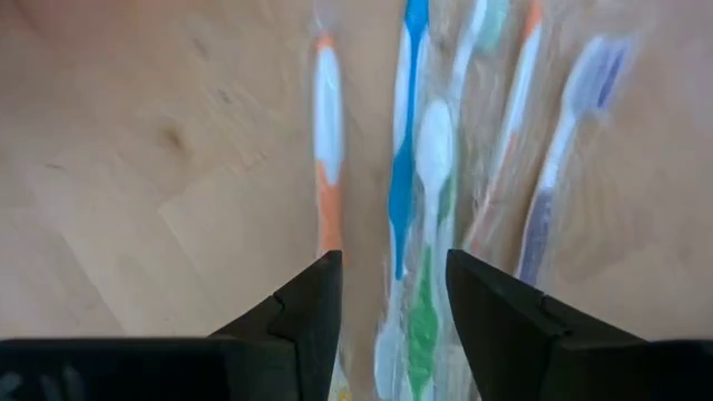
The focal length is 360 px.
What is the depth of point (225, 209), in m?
0.160
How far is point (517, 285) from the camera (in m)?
0.079
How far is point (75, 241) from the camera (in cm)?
16.5
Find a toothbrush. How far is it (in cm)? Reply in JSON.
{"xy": [597, 68], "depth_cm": 14.4}
